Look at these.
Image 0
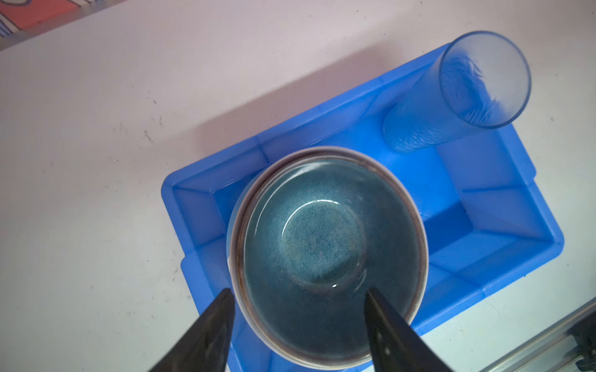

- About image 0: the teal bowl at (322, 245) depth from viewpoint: 21 cm
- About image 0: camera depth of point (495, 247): 26 cm
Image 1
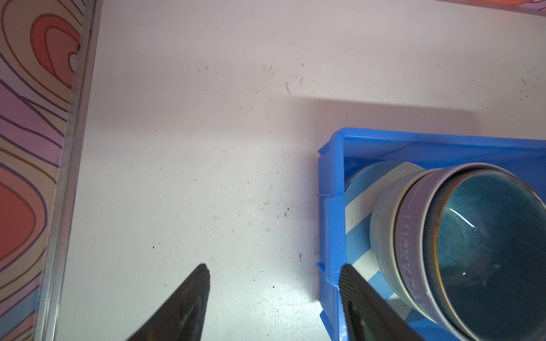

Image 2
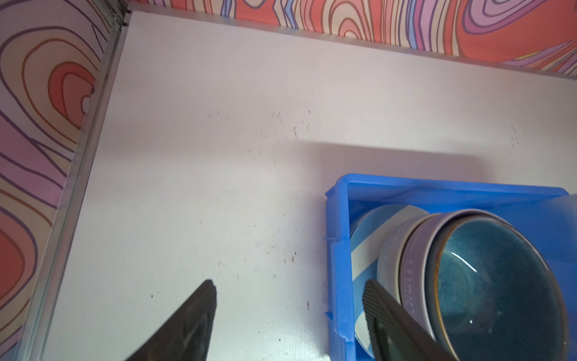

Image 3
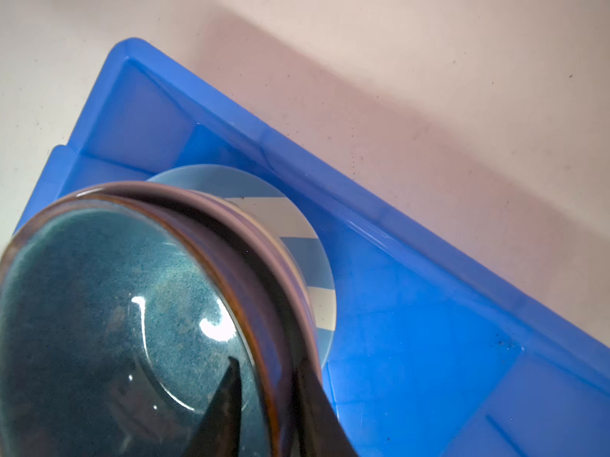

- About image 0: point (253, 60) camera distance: 33 cm
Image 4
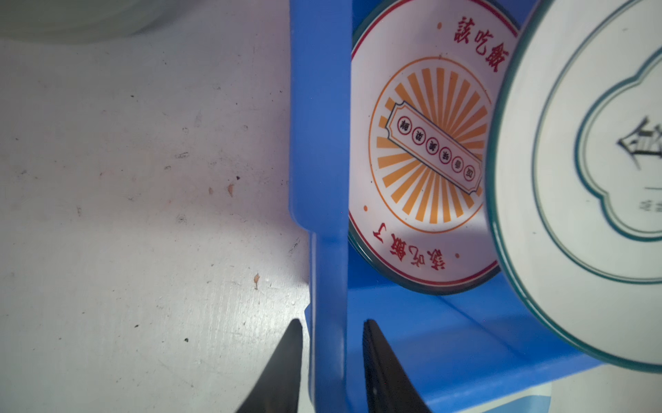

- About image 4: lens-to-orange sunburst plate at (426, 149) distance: 18 cm
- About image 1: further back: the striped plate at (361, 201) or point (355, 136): the striped plate at (361, 201)
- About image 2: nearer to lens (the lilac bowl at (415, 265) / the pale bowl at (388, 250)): the lilac bowl
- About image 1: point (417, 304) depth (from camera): 18 cm
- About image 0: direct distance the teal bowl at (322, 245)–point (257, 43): 30 cm
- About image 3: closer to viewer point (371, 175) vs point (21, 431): point (21, 431)
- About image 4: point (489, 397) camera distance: 10 cm
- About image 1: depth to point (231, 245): 29 cm
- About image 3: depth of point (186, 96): 14 cm
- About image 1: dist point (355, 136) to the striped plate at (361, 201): 9 cm
